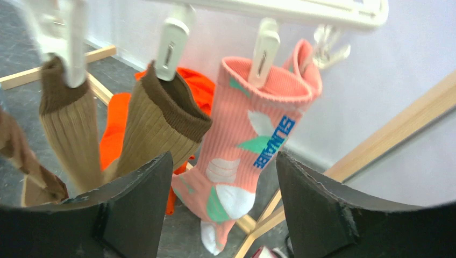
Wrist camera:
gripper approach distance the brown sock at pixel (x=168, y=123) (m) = 0.054
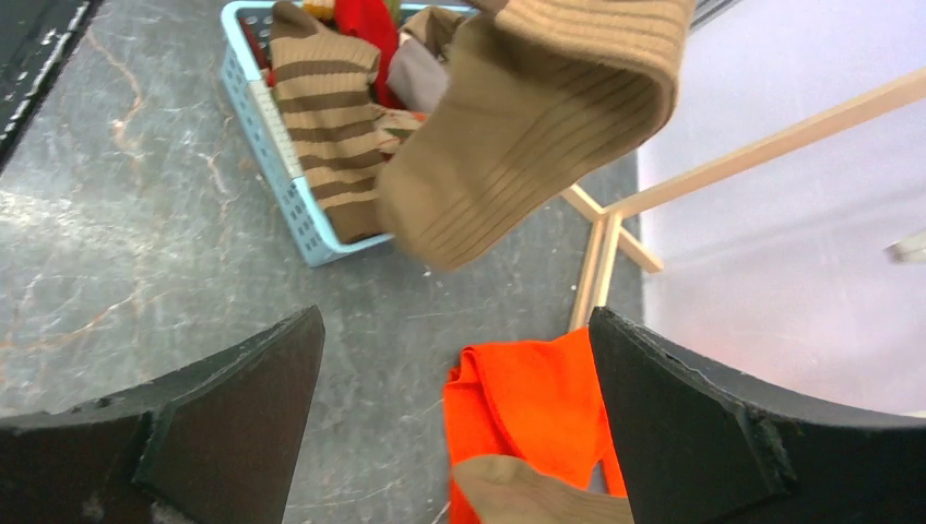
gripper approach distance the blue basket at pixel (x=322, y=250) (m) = 0.164
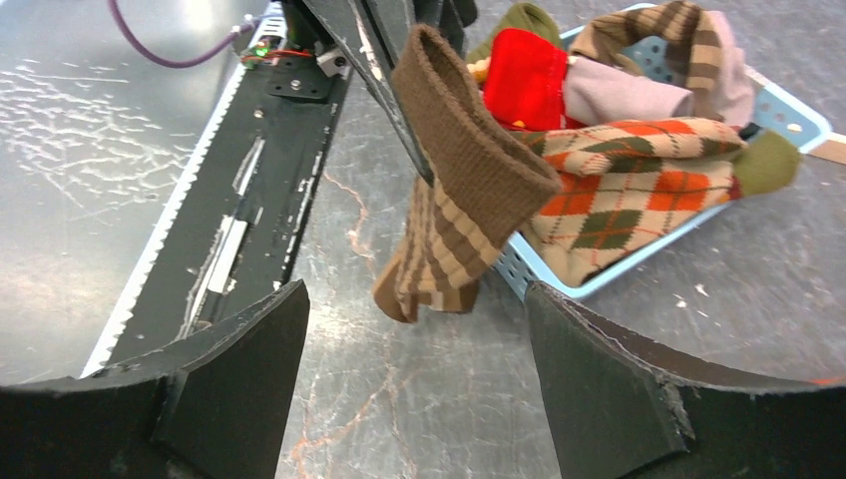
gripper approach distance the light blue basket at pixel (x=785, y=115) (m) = 0.233
